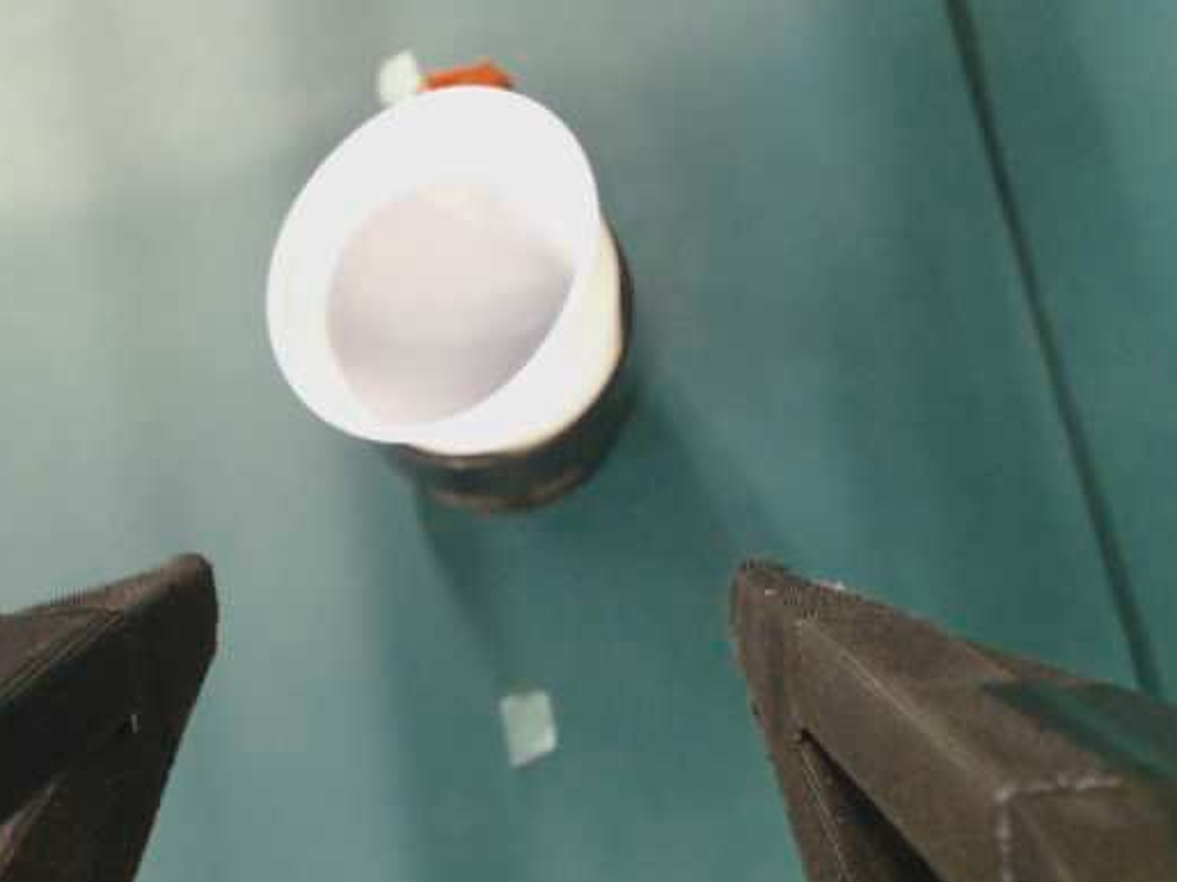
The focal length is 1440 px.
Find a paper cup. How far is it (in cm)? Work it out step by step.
Location: (447, 285)
Edge pixels: (269, 297), (626, 297)
Size in pixels = 626 - 269 = 357 px
Actual size ≈ 7.8 cm
Depth = focal length * actual size / size in pixels = 1440 * 7.8 / 357 = 31.5 cm
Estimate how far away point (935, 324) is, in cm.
37.9
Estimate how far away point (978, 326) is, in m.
0.38
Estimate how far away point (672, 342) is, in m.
0.39
